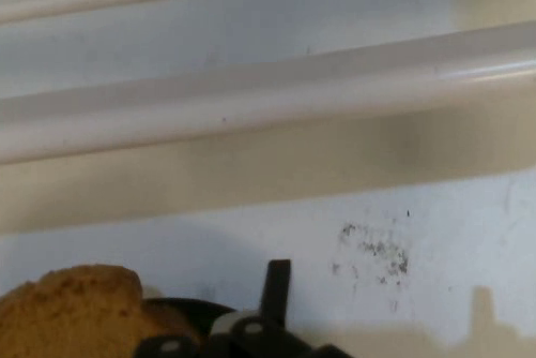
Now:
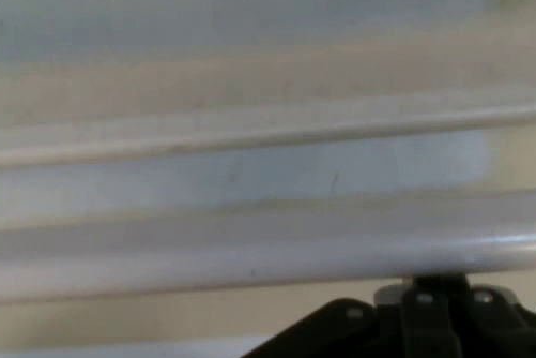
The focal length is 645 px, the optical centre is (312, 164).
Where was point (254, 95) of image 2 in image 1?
out of view
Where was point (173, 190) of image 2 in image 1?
[152, 73]
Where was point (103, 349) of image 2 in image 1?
[99, 221]
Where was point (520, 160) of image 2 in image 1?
[477, 24]
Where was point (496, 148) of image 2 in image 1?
[455, 14]
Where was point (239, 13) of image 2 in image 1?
out of view
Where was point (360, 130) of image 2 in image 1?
out of view
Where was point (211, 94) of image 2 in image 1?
out of view
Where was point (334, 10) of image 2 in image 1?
out of view
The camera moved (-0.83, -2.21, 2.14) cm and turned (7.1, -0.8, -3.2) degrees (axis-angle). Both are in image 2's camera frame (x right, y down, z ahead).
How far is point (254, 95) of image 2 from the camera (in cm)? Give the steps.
Same point in image 1: out of view, so can't triangulate
Estimated depth ≈ 16.5 cm
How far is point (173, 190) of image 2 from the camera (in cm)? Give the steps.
Same point in image 1: (152, 73)
Lens distortion: small
Corrected for the turn = (152, 73) rotated by (-7.1, 0.8, 3.2) degrees = (166, 145)
Parallax in y = 145 - 190 = -45 px
Pixels from centre = 145 - 164 = -19 px
Depth = (focal length * move down - pixels from centre * move ahead) / parallax = (645 * (-2.21) - (-19) * 2.14) / (-45) = (-1425.45 - (-40.66)) / (-45) = -1384.79 / (-45) = 30.8 cm
